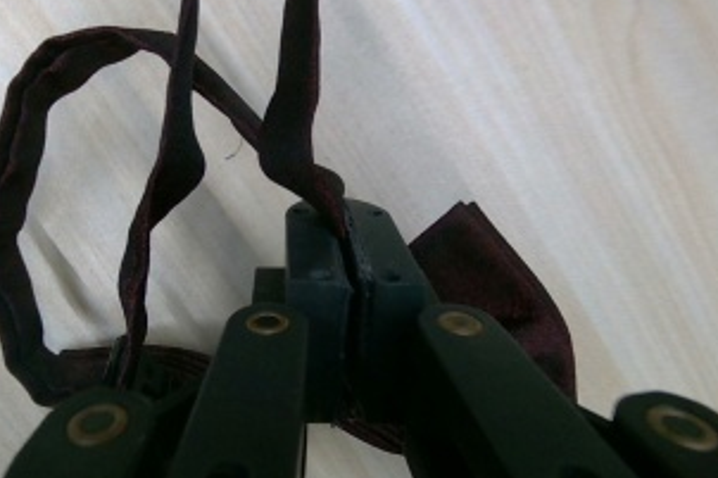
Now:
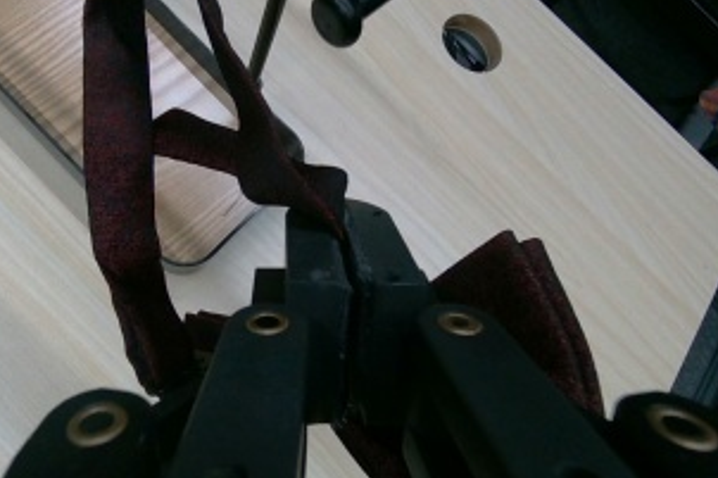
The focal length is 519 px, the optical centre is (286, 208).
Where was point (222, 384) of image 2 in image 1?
on the gripper
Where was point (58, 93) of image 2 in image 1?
out of view
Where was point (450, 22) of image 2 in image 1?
out of view
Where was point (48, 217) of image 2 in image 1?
out of view
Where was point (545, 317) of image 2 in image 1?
on the gripper
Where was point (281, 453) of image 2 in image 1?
on the gripper
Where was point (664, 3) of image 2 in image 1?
out of view
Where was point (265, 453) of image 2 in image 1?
on the gripper
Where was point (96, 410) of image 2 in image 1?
on the gripper
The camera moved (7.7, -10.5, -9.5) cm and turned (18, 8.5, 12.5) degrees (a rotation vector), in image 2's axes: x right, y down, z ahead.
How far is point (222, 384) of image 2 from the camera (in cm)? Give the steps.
Same point in image 1: it moves with the camera, so can't triangulate
Depth by eye ≈ 6.0 cm
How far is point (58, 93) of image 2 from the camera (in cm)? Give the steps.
Same point in image 1: out of view, so can't triangulate
Depth by eye ≈ 28.0 cm
